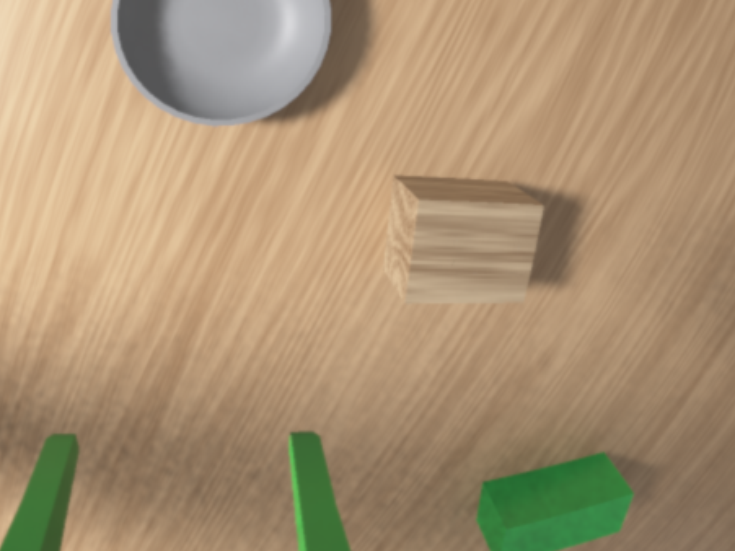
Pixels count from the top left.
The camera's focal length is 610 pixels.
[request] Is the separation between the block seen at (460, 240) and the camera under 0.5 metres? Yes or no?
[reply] yes
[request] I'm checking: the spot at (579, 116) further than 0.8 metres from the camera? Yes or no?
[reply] no
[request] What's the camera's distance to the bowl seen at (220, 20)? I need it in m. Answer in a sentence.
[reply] The camera is 0.274 metres from the bowl seen at (220, 20).
